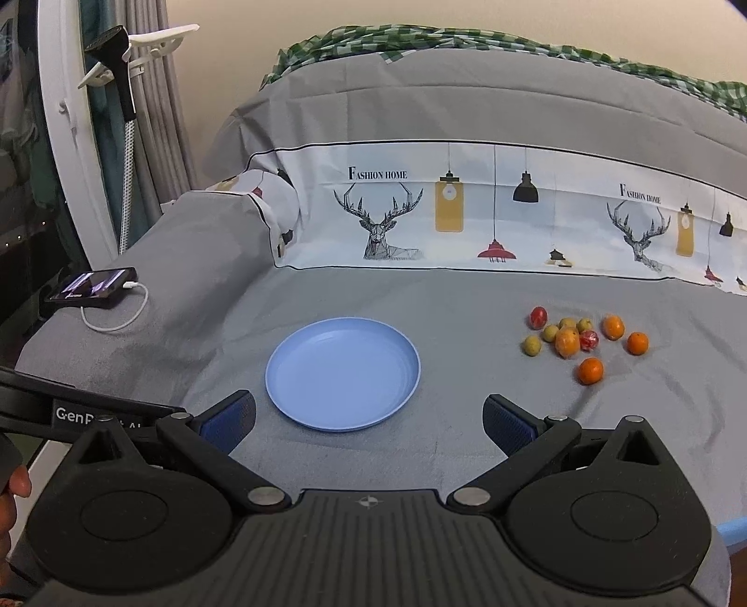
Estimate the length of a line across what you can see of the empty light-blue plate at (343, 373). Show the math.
True span ≈ 19.6 cm
Opposite edges: (266, 388), (419, 361)
Span in the image = √((419 - 266)² + (388 - 361)²) = 155 px
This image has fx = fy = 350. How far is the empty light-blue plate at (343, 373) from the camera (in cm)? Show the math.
Depth = focal length · true span / span in the image = 350 · 19.6 / 155 = 44.3 cm
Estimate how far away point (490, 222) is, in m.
0.70
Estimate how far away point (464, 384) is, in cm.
42.9
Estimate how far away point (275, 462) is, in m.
0.35
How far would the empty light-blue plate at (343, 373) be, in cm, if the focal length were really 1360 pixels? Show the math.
Depth = focal length · true span / span in the image = 1360 · 19.6 / 155 = 172.0 cm
